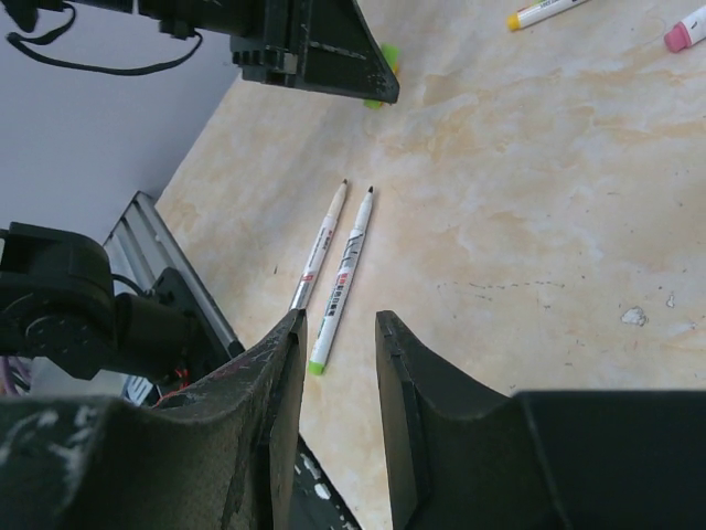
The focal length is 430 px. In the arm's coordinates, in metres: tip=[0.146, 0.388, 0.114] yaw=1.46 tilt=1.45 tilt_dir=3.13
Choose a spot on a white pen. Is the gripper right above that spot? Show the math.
White pen: pixel (351, 254)
Going straight down, the gripper lands at: (465, 391)
Gap right in the image ≈ -0.066 m
Gap up in the image ≈ 0.102 m
Image right, in the arm's axes = (cos(yaw), sin(yaw)) = (cos(1.46), sin(1.46)) = (0.111, 0.994)
Image up, in the arm's axes = (-sin(yaw), cos(yaw)) = (-0.994, 0.111)
Move = gap right · image right + gap up · image up = -0.066 · (0.111, 0.994) + 0.102 · (-0.994, 0.111) = (-0.109, -0.054) m
New position = tip + move = (0.146, 0.388) + (-0.109, -0.054) = (0.037, 0.334) m
Distance to move = √((-0.109)² + (-0.054)²) = 0.122 m
Lined up (within 0.02 m)? 0.122 ≥ 0.02, so no
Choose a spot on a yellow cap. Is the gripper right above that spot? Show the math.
Yellow cap: pixel (513, 21)
Going straight down, the gripper lands at: (465, 391)
Gap right in the image ≈ 0.076 m
Gap up in the image ≈ 0.219 m
Image right, in the arm's axes = (cos(yaw), sin(yaw)) = (cos(1.46), sin(1.46)) = (0.111, 0.994)
Image up, in the arm's axes = (-sin(yaw), cos(yaw)) = (-0.994, 0.111)
Move = gap right · image right + gap up · image up = 0.076 · (0.111, 0.994) + 0.219 · (-0.994, 0.111) = (-0.209, 0.100) m
New position = tip + move = (0.146, 0.388) + (-0.209, 0.100) = (-0.063, 0.488) m
Distance to move = √((-0.209)² + 0.100²) = 0.232 m
Lined up (within 0.02 m)? 0.232 ≥ 0.02, so no
